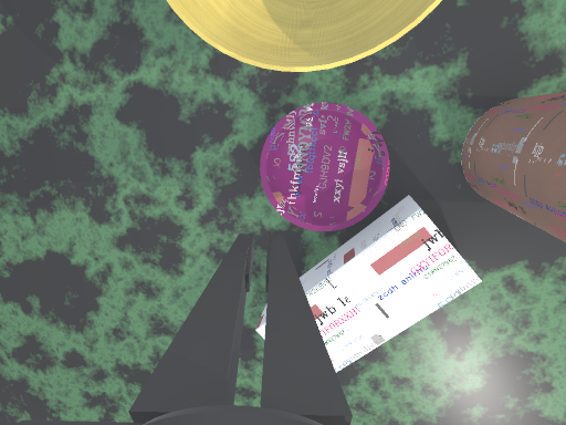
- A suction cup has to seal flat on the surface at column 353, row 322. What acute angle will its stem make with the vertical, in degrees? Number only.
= 0
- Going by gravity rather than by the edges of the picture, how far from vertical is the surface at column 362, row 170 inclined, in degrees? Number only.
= 57
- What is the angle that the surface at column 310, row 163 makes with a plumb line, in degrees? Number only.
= 90
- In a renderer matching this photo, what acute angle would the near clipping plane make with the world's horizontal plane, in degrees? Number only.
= 17
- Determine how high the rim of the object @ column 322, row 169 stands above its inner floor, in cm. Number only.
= 1.9
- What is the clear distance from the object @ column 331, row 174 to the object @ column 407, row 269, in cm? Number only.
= 1.1
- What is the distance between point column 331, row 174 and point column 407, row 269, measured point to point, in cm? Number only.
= 7.9
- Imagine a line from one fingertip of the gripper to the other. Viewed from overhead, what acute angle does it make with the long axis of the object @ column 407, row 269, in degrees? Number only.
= 43
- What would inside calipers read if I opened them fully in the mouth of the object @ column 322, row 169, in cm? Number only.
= 7.4
